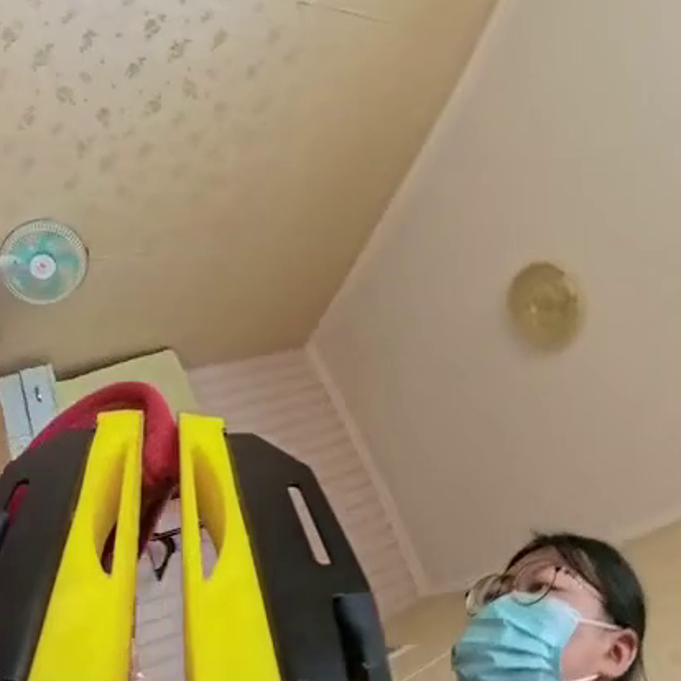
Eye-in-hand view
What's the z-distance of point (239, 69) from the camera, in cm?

approx. 190.1 cm

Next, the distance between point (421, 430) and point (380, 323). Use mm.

approx. 836 mm

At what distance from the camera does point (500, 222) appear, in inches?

approx. 106.2 in

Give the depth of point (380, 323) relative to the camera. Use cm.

approx. 359.9 cm

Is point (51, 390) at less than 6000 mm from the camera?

yes

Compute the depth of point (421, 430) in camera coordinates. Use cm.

approx. 346.9 cm

